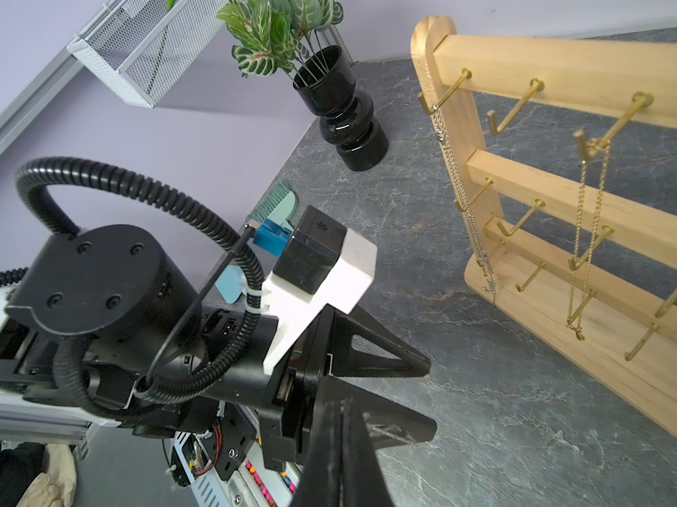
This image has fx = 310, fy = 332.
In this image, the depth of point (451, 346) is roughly 36.3 cm.
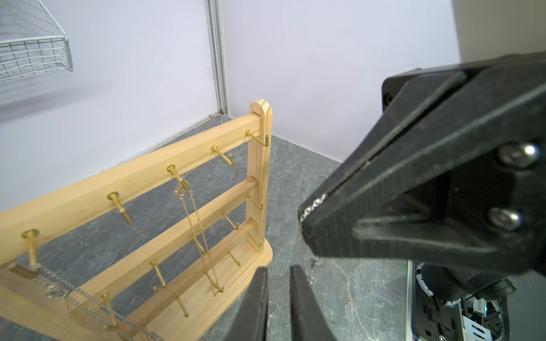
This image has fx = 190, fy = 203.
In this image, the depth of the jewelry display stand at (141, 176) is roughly 14.7 cm.
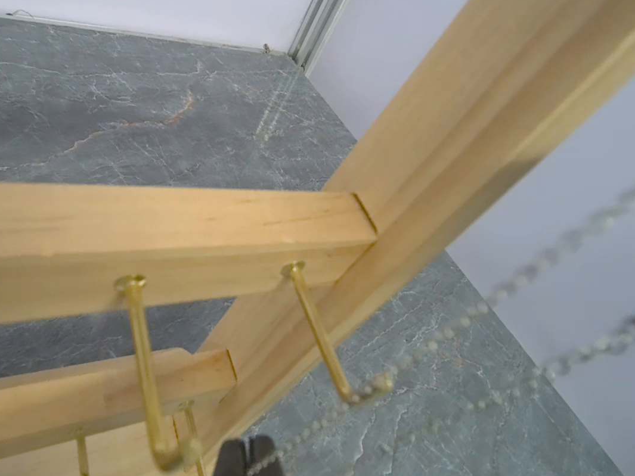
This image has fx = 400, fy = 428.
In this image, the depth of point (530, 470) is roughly 36.0 cm.
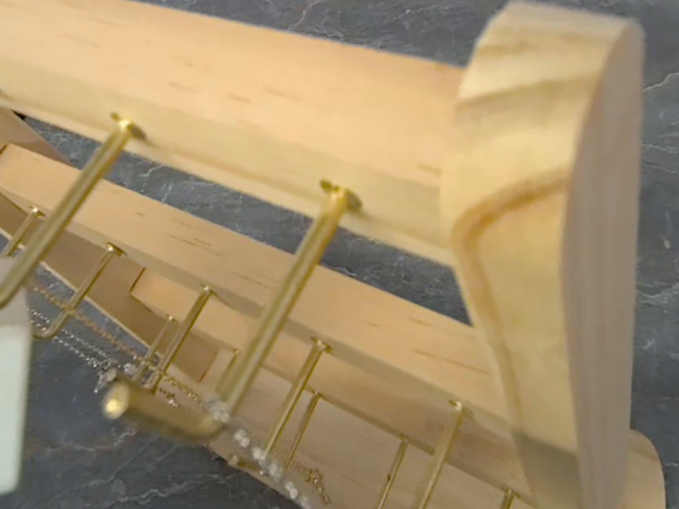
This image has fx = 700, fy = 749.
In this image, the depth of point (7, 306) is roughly 10.9 cm.
